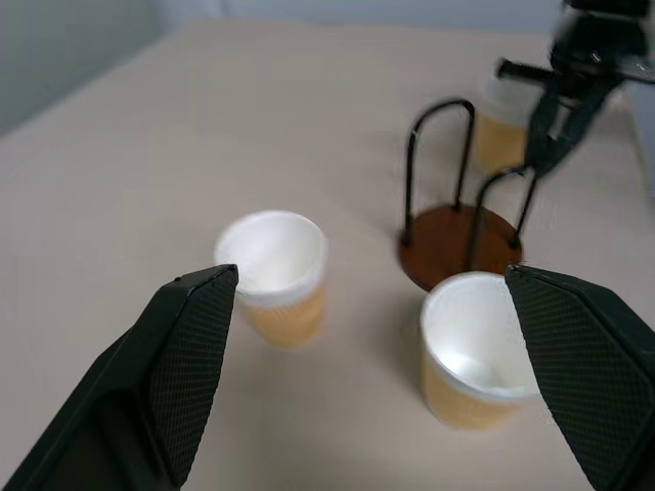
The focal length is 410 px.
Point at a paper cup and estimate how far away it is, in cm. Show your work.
Position in the image: (478, 375)
Edges: (448, 278), (491, 426)
Apparent size = sqrt((491 - 448)^2 + (426 - 278)^2) = 154 px
Physical size ≈ 9.1 cm
Distance = focal length * physical size / apparent size = 410 * 9.1 / 154 = 24.2 cm
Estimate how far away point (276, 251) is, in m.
0.294
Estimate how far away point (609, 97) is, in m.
0.251
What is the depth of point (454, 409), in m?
0.230
